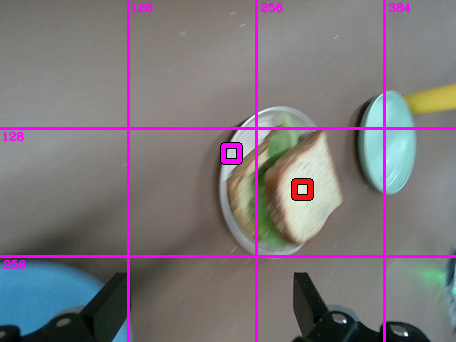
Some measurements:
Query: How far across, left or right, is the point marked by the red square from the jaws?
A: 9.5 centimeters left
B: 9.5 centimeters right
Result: B
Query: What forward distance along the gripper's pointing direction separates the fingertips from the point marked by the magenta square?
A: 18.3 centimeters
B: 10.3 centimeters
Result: A
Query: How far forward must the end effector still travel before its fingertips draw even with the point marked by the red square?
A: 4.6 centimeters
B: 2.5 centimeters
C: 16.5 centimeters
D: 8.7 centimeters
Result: C
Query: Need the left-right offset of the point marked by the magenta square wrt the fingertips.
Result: 1.2 centimeters right
